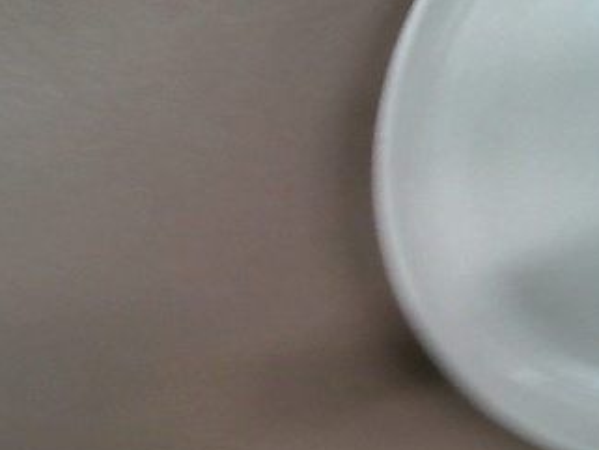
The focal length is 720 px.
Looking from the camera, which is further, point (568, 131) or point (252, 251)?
point (252, 251)

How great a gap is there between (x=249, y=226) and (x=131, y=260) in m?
0.04

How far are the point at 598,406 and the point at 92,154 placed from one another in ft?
0.61

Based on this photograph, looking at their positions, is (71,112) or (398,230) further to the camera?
(71,112)

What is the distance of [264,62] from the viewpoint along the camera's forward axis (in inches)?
9.10

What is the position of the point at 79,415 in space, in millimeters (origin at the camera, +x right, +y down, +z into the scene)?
(-82, 71, 265)

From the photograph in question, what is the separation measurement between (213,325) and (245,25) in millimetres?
100

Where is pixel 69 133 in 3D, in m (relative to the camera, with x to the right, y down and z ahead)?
(-0.075, -0.029, 0.242)

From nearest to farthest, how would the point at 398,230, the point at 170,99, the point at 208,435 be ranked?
the point at 398,230
the point at 170,99
the point at 208,435

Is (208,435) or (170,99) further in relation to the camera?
(208,435)

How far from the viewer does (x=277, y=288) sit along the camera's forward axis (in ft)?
0.81

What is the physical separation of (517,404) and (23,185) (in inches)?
7.03

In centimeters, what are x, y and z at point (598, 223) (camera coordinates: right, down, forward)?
(9.5, -0.1, 22.6)

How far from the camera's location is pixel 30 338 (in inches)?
10.23

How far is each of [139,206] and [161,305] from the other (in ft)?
0.12

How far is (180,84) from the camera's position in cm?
23.5

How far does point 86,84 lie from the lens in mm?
238

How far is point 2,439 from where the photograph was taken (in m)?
0.27

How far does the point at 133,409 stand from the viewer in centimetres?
26.2

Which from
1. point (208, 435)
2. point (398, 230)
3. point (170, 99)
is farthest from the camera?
point (208, 435)

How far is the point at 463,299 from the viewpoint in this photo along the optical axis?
0.745ft

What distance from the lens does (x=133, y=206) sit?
245 millimetres

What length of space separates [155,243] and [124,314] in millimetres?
29
